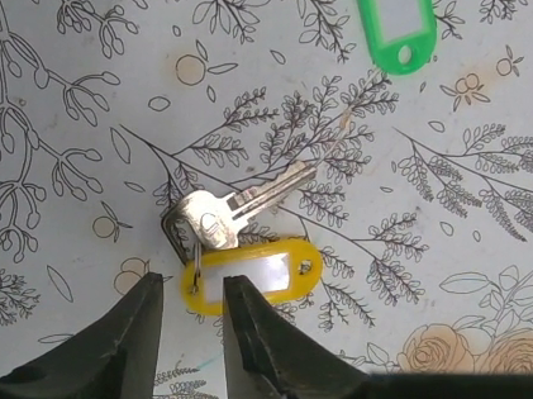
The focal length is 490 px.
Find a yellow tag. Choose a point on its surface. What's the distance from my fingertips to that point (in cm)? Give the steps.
Where the fingertips would meet: pixel (189, 287), depth ~ 14.9 cm
Yellow tag: pixel (284, 269), depth ~ 16.4 cm
Forward = object depth - fingertip depth = 16.4 - 14.9 = 1.5 cm
Right of the fingertips ~ 3.1 cm
Down from the fingertips ~ -0.4 cm
Total distance = sqrt(forward**2 + right**2 + down**2) = sqrt(1.5**2 + 3.1**2 + (-0.4)**2) = 3.5 cm
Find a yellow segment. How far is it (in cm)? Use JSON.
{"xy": [301, 251], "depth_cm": 16.4}
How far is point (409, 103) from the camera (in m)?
0.16
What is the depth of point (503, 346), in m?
0.19
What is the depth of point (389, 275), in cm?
17.5
